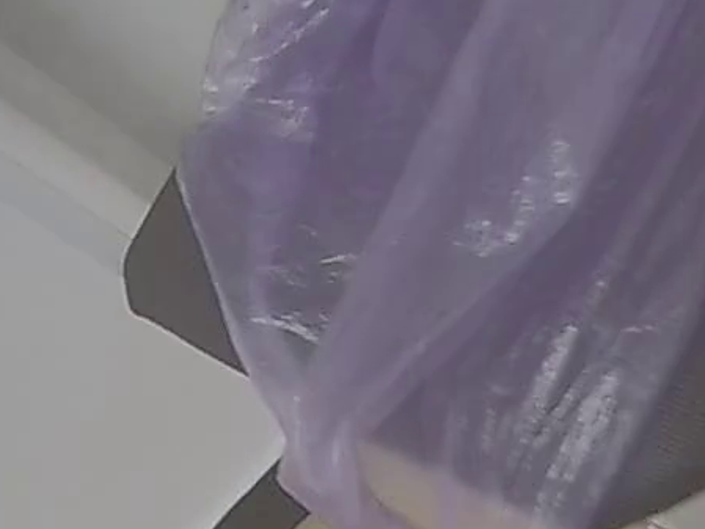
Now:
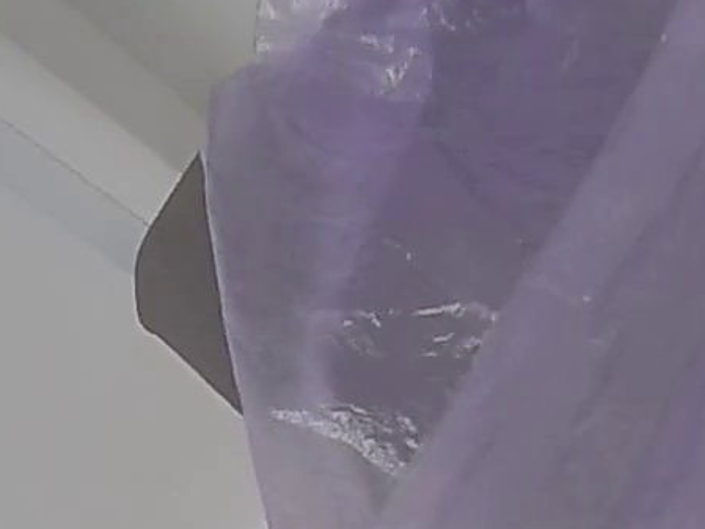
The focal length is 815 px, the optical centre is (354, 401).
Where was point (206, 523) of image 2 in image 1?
[182, 499]
